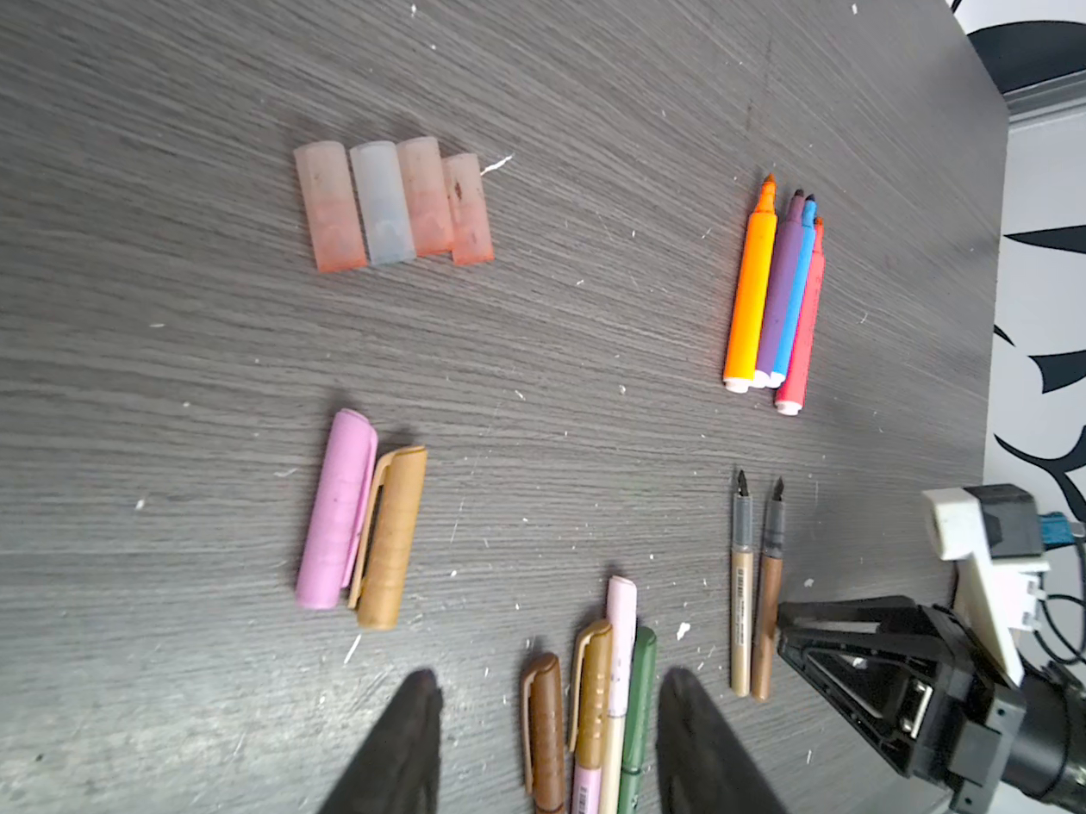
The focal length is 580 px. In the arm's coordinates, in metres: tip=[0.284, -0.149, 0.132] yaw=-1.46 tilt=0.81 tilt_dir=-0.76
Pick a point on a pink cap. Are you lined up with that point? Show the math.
Pink cap: at (335, 509)
Spot straight below the gripper: (314, 556)
Gap right in the image ≈ 0.007 m
Gap up in the image ≈ 0.013 m
Image right, in the arm's axes = (cos(yaw), sin(yaw)) = (cos(-1.46), sin(-1.46)) = (0.111, -0.994)
Image up, in the arm's axes = (-sin(yaw), cos(yaw)) = (0.994, 0.111)
Move = gap right × image right + gap up × image up = 0.007 × (0.111, -0.994) + 0.013 × (0.994, 0.111) = (0.014, -0.006) m
New position = tip + move = (0.284, -0.149) + (0.014, -0.006) = (0.298, -0.155) m
Length of the move = √(0.014² + (-0.006)²) = 0.015 m
Lined up (within 0.02 m)? 0.015 < 0.02, so yes
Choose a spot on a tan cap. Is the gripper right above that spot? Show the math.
Tan cap: at (390, 541)
Spot straight below the gripper: (314, 556)
Gap right in the image ≈ 0.025 m
Gap up in the image ≈ 0.000 m
Image right, in the arm's axes = (cos(yaw), sin(yaw)) = (cos(-1.46), sin(-1.46)) = (0.111, -0.994)
Image up, in the arm's axes = (-sin(yaw), cos(yaw)) = (0.994, 0.111)
Move = gap right × image right + gap up × image up = 0.025 × (0.111, -0.994) + 0.000 × (0.994, 0.111) = (0.003, -0.025) m
New position = tip + move = (0.284, -0.149) + (0.003, -0.025) = (0.287, -0.174) m
Length of the move = √(0.003² + (-0.025)²) = 0.025 m
Lined up (within 0.02 m)? 0.025 ≥ 0.02, so no
